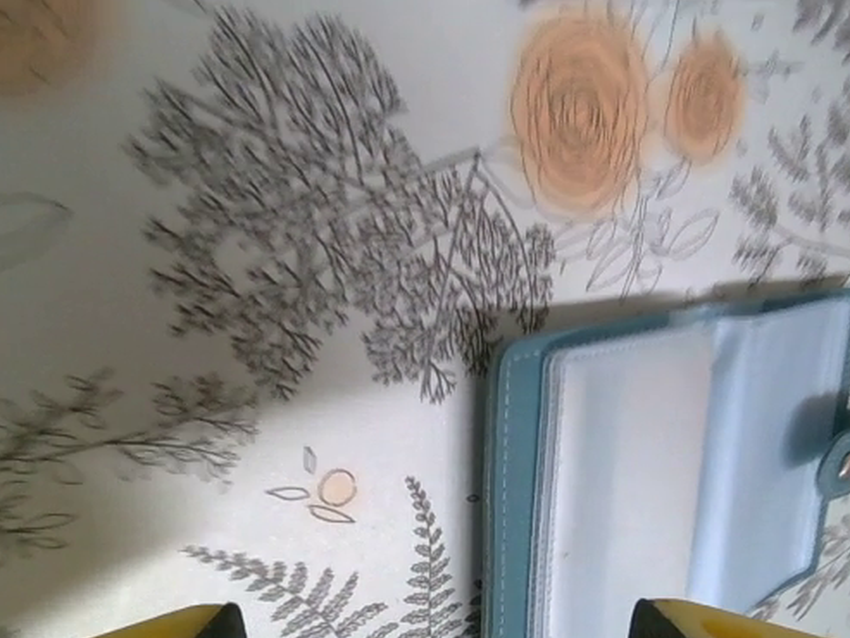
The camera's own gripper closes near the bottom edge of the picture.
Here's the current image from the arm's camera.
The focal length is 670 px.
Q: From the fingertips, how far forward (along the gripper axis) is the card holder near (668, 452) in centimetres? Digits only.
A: 7.3
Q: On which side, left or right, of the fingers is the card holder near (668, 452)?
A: right
